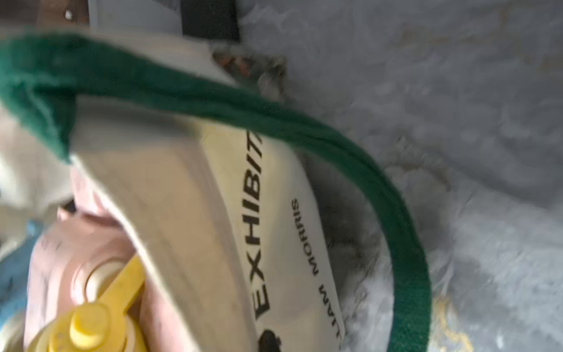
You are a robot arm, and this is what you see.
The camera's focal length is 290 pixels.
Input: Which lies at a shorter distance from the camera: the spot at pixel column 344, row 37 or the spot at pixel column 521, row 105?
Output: spot at pixel column 521, row 105
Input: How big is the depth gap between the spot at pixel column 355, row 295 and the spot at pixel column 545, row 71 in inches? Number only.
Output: 2.0
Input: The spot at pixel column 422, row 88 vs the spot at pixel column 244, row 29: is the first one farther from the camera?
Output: no
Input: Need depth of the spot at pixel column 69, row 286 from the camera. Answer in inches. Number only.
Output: 5.3
